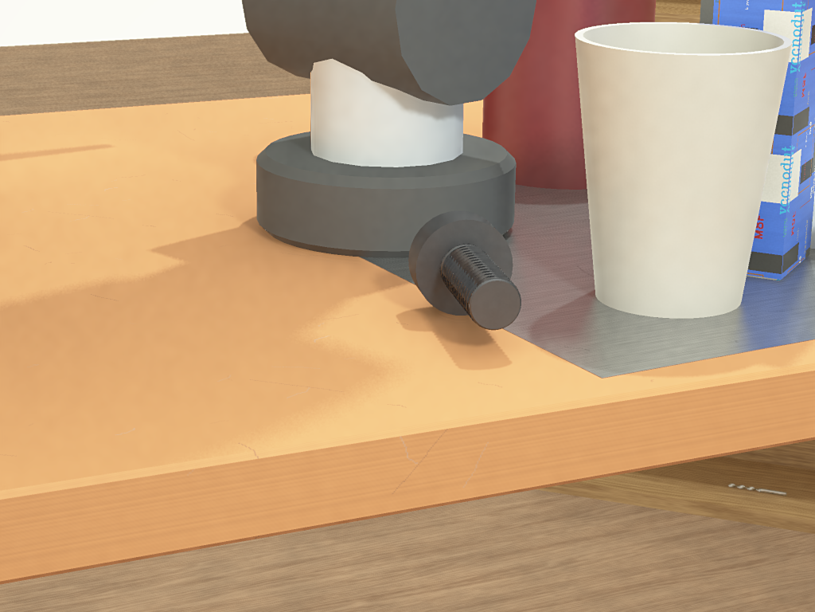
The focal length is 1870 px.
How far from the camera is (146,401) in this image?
2.043 ft

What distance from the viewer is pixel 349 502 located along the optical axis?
1.964 feet

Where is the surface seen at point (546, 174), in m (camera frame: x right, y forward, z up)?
(0.069, 0.925, 0.065)

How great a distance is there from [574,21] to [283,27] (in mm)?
163

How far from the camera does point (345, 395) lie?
0.631 m

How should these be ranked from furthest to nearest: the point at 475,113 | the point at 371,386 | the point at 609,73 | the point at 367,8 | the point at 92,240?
the point at 475,113
the point at 92,240
the point at 367,8
the point at 609,73
the point at 371,386

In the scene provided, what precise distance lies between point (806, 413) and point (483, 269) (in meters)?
0.127

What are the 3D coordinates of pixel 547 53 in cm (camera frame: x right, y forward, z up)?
(6.8, 90.8, 12.2)

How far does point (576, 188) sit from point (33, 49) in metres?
4.452

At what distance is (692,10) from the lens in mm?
2004

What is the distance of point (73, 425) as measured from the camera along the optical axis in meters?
0.600

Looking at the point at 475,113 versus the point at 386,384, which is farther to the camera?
the point at 475,113

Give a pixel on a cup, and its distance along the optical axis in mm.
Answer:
[676, 159], 695 mm

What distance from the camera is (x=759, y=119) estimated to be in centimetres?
69.9

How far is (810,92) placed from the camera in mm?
771

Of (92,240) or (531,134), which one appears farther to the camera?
(531,134)

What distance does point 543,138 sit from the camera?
3.019ft

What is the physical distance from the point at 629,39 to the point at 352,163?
0.135 meters
